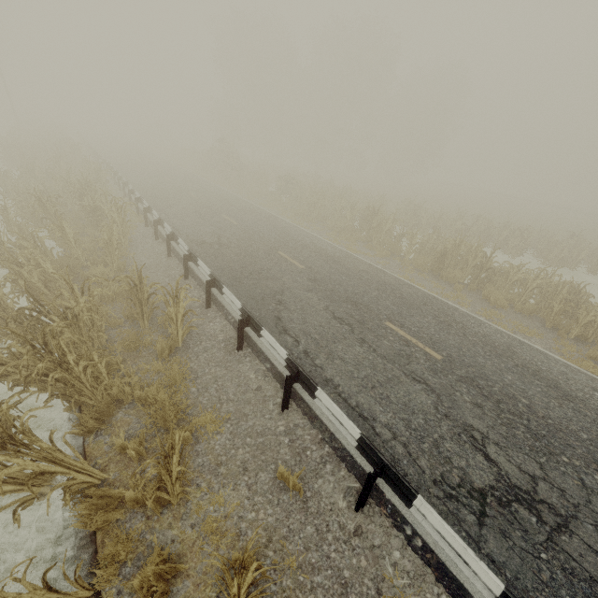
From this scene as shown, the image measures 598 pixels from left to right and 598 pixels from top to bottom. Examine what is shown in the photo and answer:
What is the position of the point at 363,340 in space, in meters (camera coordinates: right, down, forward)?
(1.64, 1.06, 7.66)

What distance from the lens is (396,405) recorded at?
19.3 feet

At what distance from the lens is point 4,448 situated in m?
3.35

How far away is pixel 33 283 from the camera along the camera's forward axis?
23.9 ft

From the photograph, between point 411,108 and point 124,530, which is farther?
point 411,108

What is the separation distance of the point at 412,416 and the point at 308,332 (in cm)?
311

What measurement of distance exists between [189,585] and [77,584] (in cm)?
120

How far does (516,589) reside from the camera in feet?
11.8

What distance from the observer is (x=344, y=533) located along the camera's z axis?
13.2ft

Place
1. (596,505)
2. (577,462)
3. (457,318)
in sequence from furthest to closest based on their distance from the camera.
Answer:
(457,318), (577,462), (596,505)

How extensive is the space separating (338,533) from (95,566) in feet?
9.86

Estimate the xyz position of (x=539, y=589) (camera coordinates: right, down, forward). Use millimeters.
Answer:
(2914, 3514, 3621)

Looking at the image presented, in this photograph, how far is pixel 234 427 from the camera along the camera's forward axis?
5.25m

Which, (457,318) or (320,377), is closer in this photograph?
(320,377)

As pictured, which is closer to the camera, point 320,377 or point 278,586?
point 278,586

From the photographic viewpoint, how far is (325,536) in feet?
13.0

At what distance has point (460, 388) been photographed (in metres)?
6.53

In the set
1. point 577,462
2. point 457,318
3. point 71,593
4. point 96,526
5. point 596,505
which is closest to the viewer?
point 71,593

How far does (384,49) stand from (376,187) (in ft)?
56.9
